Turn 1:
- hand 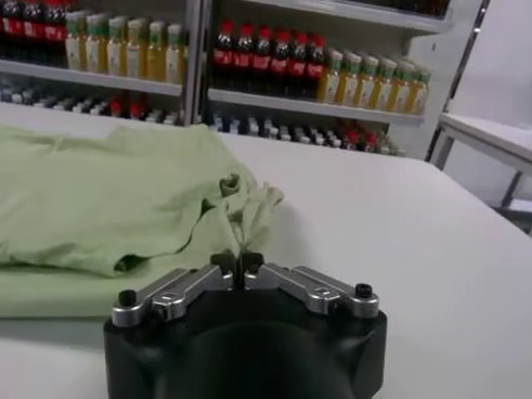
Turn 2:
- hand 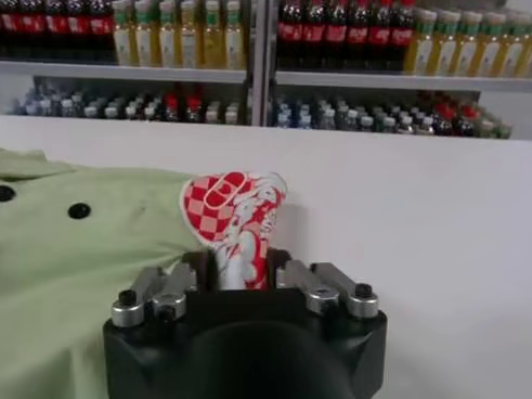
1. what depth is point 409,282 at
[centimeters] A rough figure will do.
around 23 cm
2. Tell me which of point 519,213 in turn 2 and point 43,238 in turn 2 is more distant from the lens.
point 519,213 in turn 2
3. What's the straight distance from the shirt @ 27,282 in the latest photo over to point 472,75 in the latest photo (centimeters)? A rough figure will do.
around 141 cm
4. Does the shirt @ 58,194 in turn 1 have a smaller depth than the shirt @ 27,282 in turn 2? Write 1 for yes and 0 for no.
0
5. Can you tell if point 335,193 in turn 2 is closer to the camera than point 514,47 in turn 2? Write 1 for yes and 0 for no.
1
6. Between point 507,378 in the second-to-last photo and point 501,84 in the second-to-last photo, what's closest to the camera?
point 507,378 in the second-to-last photo
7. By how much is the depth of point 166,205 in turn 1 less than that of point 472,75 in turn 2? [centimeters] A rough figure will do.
90 cm
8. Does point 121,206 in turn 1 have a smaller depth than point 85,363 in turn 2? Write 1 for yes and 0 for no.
0
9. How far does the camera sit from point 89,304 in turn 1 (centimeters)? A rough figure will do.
around 24 cm
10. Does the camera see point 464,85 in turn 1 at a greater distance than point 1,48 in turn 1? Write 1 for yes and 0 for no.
1
